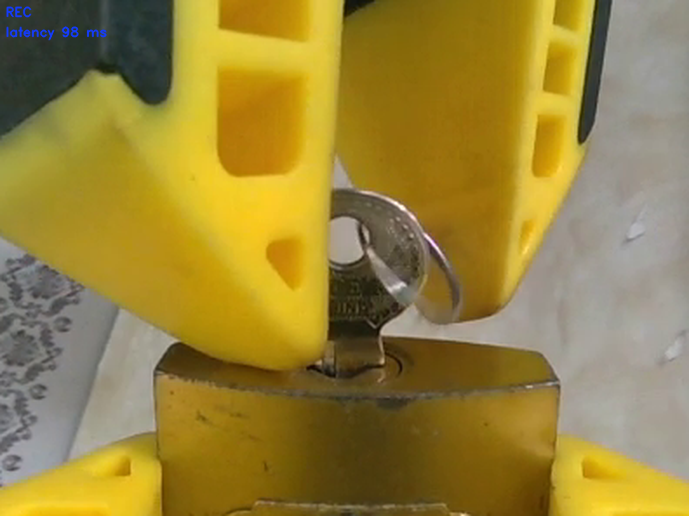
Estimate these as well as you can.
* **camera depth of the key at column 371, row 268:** 8.1 centimetres.
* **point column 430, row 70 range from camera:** 11.2 centimetres.
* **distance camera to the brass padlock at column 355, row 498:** 7.5 centimetres.
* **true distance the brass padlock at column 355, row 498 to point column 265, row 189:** 3.5 centimetres.
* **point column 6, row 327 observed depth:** 57.9 centimetres.
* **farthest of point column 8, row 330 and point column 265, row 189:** Point column 8, row 330.
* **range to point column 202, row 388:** 7.7 centimetres.
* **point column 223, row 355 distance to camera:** 7.9 centimetres.
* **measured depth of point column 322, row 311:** 7.3 centimetres.
